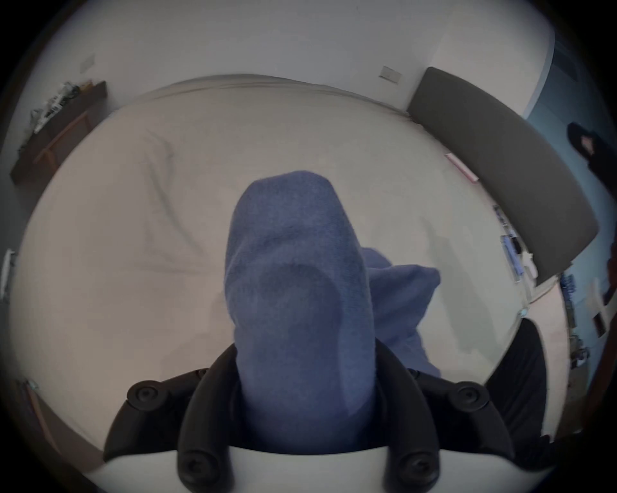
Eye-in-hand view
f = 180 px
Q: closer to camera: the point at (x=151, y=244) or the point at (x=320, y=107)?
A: The point at (x=151, y=244).
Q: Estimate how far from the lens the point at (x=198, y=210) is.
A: 200 mm.
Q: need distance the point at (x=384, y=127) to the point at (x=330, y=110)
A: 230 mm.
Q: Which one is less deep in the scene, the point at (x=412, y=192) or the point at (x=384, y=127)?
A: The point at (x=412, y=192).
